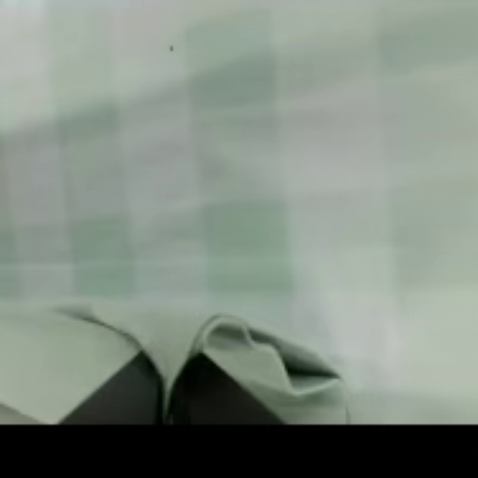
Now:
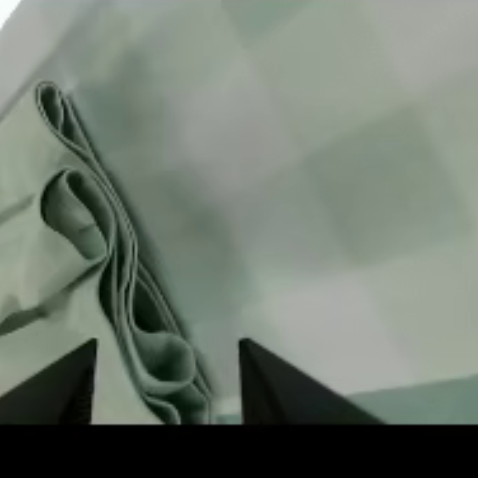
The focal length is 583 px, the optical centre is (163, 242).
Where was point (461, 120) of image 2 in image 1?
out of view
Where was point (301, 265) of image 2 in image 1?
out of view
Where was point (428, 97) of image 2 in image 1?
out of view
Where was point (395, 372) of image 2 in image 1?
out of view
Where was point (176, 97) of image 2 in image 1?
out of view
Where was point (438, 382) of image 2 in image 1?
out of view
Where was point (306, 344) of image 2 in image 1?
out of view
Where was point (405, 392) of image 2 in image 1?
out of view
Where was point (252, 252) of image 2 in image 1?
out of view
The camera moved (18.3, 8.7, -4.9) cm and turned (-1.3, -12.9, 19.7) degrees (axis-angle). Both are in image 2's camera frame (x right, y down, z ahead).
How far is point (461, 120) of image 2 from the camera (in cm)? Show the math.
Match in image 1: out of view, so can't triangulate
Depth ~ 16.4 cm
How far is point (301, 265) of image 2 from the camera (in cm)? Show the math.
Match in image 1: out of view, so can't triangulate
Depth ~ 20.9 cm
